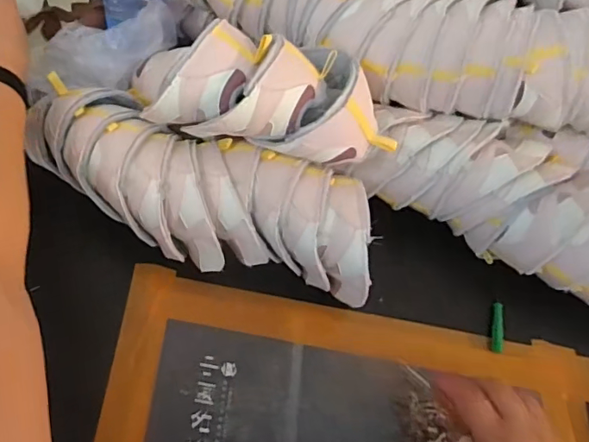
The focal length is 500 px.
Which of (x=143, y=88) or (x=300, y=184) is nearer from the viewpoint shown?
(x=300, y=184)

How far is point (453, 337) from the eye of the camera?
1.707 feet

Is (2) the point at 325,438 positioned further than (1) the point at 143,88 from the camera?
No

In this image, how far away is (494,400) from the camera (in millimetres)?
436

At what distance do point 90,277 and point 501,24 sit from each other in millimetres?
498

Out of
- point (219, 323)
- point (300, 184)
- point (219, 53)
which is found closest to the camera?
point (219, 53)

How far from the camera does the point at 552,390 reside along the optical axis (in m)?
0.533

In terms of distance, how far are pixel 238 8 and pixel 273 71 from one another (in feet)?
0.467

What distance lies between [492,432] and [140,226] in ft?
1.054

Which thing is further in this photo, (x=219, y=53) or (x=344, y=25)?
(x=344, y=25)

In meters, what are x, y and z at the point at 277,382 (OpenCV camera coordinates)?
(-0.019, 0.146, 0.468)

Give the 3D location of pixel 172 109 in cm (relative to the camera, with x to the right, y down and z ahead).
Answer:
(-10.4, -9.4, 40.4)

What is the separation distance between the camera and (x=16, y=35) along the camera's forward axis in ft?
1.432

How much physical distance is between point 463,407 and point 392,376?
79 mm

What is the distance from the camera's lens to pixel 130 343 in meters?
0.456

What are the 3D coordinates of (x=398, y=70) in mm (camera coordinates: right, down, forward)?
(93, -140, 477)

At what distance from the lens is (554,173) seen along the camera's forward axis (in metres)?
0.527

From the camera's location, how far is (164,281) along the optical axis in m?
0.487

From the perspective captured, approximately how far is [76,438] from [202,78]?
0.396m

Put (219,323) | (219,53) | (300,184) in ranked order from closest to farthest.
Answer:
(219,53) < (300,184) < (219,323)

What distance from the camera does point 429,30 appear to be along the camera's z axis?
1.517 feet

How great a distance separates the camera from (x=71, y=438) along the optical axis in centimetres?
50.5

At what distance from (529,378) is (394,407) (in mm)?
135
